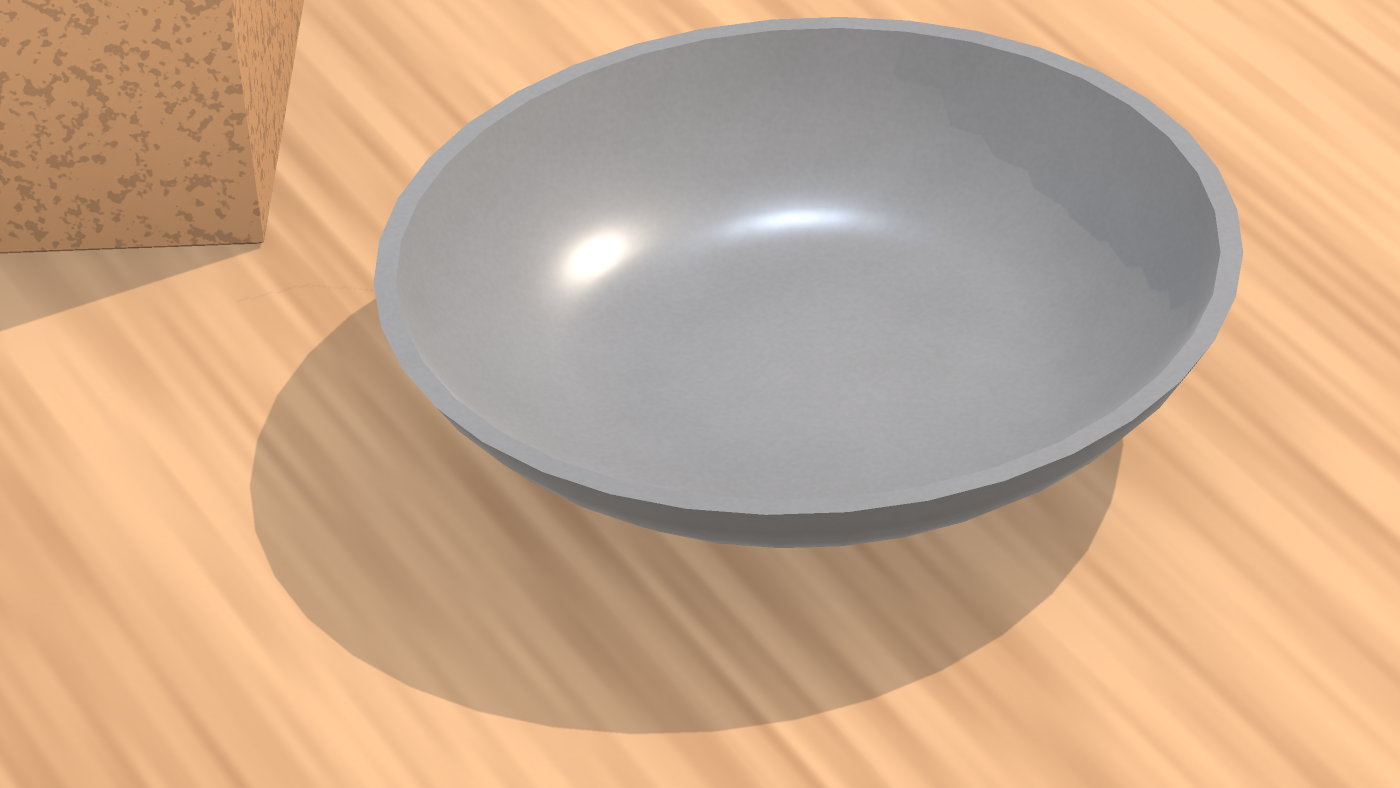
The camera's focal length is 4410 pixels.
Let me know the depth of the bowl at pixel (808, 277).
(A) 62 cm (B) 38 cm
Answer: A
Is it more than 80 cm from the camera to pixel (768, 427)?
(A) No (B) Yes
Answer: A
how far apart the bowl at pixel (808, 277) and pixel (768, 427)
(A) 4 cm (B) 2 cm
Answer: A
Need depth of pixel (1148, 158) from the camera.
(A) 41 cm (B) 61 cm (C) 28 cm
Answer: B
how far away is pixel (143, 516) from the camera in this shot
(A) 15 cm (B) 59 cm (C) 119 cm (D) 29 cm
Answer: B
